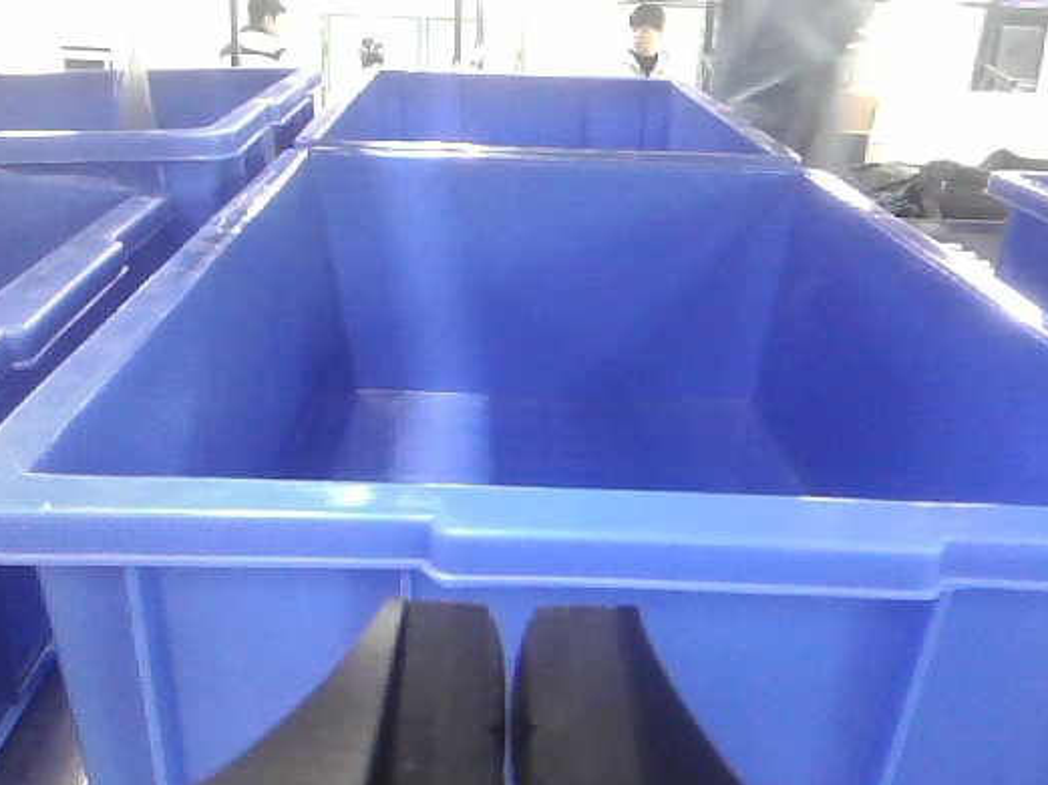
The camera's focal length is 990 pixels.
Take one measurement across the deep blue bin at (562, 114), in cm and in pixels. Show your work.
True size ≈ 33.7 cm
Opposite edges: (329, 107), (744, 120)
Size in the image = √((744 − 329)² + (120 − 107)²) = 415 px
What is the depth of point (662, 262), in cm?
65.6
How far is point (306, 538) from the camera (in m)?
0.23
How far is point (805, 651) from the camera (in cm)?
25.2
